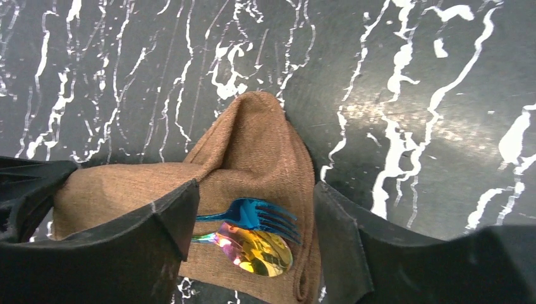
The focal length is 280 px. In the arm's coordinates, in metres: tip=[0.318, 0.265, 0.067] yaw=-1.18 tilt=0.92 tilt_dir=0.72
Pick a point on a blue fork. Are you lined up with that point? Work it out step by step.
Blue fork: at (251, 213)
Spot straight below the gripper: (273, 181)
Offset right in the image ≈ -0.013 m
Offset up in the image ≈ -0.022 m
Image right, in the arm's axes = (cos(yaw), sin(yaw)) = (cos(-1.18), sin(-1.18)) = (0.381, -0.925)
Image up, in the arm's axes = (-sin(yaw), cos(yaw)) = (0.925, 0.381)
Move = offset right · image right + offset up · image up = -0.013 · (0.381, -0.925) + (-0.022) · (0.925, 0.381) = (-0.025, 0.004) m
Goal = tip + move = (0.318, 0.265) + (-0.025, 0.004) = (0.293, 0.269) m
Distance to move = √((-0.025)² + 0.004²) = 0.025 m
Lined up (within 0.02 m)? 0.025 ≥ 0.02, so no
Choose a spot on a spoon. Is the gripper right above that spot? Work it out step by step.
Spoon: at (255, 249)
Spot straight below the gripper: (273, 181)
Offset right in the image ≈ -0.010 m
Offset up in the image ≈ -0.043 m
Image right, in the arm's axes = (cos(yaw), sin(yaw)) = (cos(-1.18), sin(-1.18)) = (0.381, -0.925)
Image up, in the arm's axes = (-sin(yaw), cos(yaw)) = (0.925, 0.381)
Move = offset right · image right + offset up · image up = -0.010 · (0.381, -0.925) + (-0.043) · (0.925, 0.381) = (-0.044, -0.007) m
Goal = tip + move = (0.318, 0.265) + (-0.044, -0.007) = (0.274, 0.258) m
Distance to move = √((-0.044)² + (-0.007)²) = 0.045 m
Lined up (within 0.02 m)? 0.045 ≥ 0.02, so no
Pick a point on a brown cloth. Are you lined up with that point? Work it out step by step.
Brown cloth: at (248, 159)
Spot straight below the gripper: (273, 181)
Offset right in the image ≈ -0.024 m
Offset up in the image ≈ 0.013 m
Image right, in the arm's axes = (cos(yaw), sin(yaw)) = (cos(-1.18), sin(-1.18)) = (0.381, -0.925)
Image up, in the arm's axes = (-sin(yaw), cos(yaw)) = (0.925, 0.381)
Move = offset right · image right + offset up · image up = -0.024 · (0.381, -0.925) + 0.013 · (0.925, 0.381) = (0.003, 0.027) m
Goal = tip + move = (0.318, 0.265) + (0.003, 0.027) = (0.321, 0.292) m
Distance to move = √(0.003² + 0.027²) = 0.027 m
Lined up (within 0.02 m)? 0.027 ≥ 0.02, so no
